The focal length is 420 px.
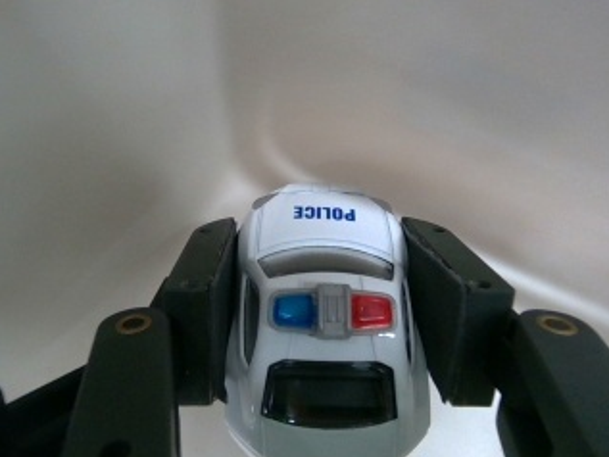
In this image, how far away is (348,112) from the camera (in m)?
0.14

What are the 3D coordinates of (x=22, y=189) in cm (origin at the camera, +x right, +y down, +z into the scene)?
(-10.0, -1.4, 14.2)

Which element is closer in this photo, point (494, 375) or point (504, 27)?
point (494, 375)

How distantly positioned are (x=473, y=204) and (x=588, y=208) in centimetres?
3.4

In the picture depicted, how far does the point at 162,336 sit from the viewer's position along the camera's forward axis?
62 millimetres

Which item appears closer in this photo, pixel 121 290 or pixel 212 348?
pixel 212 348

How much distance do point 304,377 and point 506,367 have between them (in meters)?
0.03

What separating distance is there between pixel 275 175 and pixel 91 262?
2.79 inches

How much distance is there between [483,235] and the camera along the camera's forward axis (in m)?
0.13

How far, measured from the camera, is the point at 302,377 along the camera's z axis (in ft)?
0.25

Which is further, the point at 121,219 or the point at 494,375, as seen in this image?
the point at 121,219

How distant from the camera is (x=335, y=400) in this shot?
0.08 m

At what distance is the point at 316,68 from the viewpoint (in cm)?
13.8

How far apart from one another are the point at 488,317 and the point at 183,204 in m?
0.10

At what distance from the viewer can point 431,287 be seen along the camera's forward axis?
8.2 cm

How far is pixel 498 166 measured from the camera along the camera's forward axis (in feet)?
0.44

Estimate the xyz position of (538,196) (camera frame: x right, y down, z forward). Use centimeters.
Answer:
(7.2, -1.0, 13.3)

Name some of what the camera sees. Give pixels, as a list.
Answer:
- small white toy police car (323, 323)
